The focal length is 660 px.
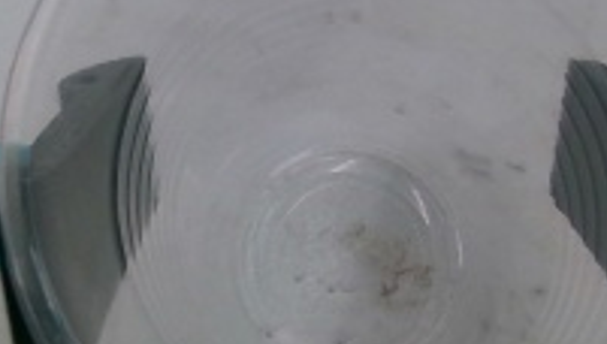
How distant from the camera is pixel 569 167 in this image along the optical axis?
13.6 centimetres

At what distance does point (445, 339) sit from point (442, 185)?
1.31 inches

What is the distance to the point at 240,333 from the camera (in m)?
0.13

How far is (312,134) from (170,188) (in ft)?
0.12

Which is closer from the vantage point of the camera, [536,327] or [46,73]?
[536,327]

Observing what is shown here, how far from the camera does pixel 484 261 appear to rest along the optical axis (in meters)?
0.15

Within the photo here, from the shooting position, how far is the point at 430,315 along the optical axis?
14.4cm

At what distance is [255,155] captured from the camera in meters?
0.15

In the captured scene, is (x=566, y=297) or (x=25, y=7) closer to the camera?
(x=566, y=297)

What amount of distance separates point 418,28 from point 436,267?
5.8 centimetres

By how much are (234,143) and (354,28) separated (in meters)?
0.04

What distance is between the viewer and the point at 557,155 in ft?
0.48

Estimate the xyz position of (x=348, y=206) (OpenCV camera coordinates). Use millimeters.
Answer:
(10, 8, 150)

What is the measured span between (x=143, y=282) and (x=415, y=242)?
2.32 inches

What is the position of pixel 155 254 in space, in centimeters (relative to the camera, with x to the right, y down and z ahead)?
(-3.0, 1.7, 13.5)

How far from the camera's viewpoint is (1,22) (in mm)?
165

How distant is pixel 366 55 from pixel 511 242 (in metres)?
0.06

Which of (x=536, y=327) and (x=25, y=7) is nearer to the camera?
(x=536, y=327)

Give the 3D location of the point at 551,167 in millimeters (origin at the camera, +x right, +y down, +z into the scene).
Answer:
(56, -1, 149)

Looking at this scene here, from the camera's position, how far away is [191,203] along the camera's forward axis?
5.57 inches

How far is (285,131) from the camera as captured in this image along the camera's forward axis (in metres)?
0.15
